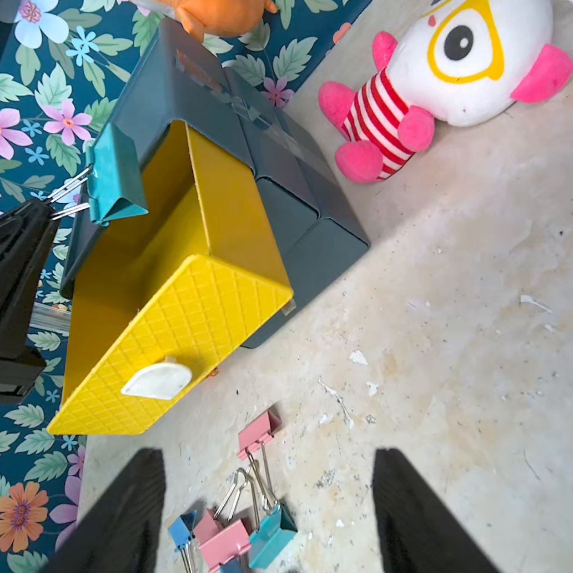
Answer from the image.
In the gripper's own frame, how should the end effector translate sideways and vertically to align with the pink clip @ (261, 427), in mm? 1 left and 222 down
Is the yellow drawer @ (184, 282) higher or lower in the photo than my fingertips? higher
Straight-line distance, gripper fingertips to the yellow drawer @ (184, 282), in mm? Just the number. 100
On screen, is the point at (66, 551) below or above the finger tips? below
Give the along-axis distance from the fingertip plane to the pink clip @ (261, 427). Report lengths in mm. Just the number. 200
